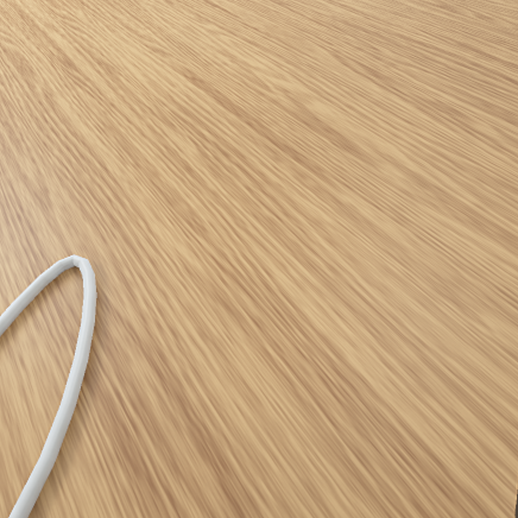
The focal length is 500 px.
Seen from the wrist camera, the spot at (511,270) sits off the gripper axis vertically, at 19 mm up.
The arm's lateral step to align the jaws with the spot at (341,313) is 36 mm to the right.
Along the tool axis, the spot at (341,313) sits beyond the tool tip by 95 mm.
Lining my fingers up with the spot at (140,23) takes a sideways move of 88 mm to the left.
To bring the tool in line with the spot at (511,270), nudge it right.
